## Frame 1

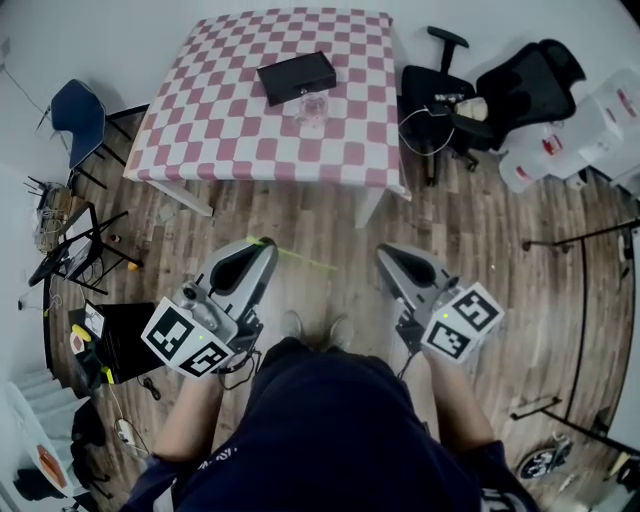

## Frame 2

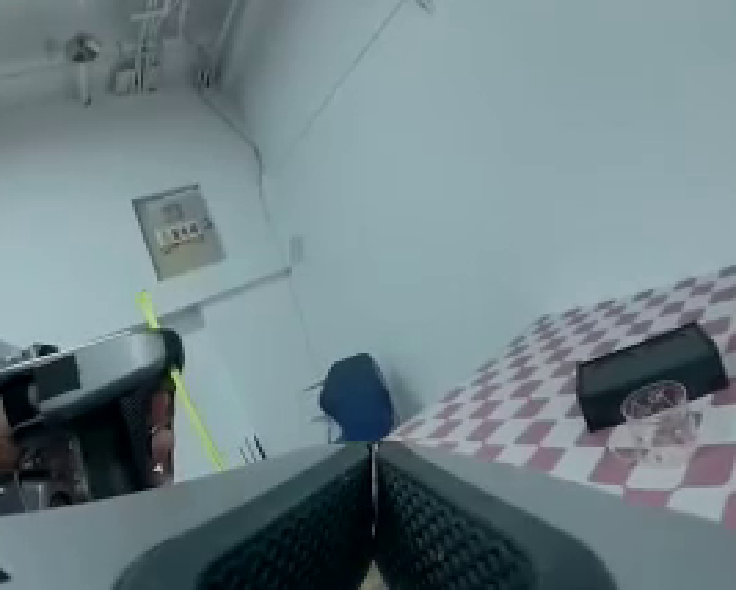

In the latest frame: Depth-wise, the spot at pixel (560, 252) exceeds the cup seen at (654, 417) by 2.9 feet.
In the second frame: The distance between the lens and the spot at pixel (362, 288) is 7.8 feet.
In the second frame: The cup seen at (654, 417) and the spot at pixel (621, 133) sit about 3.0 feet from each other.
